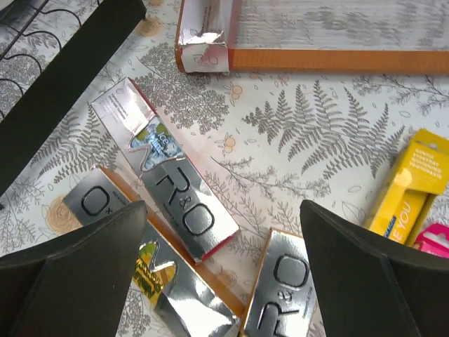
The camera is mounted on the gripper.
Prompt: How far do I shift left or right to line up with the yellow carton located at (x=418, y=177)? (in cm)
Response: 16.0 centimetres right

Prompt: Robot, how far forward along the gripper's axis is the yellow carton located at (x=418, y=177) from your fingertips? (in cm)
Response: 5.9 centimetres

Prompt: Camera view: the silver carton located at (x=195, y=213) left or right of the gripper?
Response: Left

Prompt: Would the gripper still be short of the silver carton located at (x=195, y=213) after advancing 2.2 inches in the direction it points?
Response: No

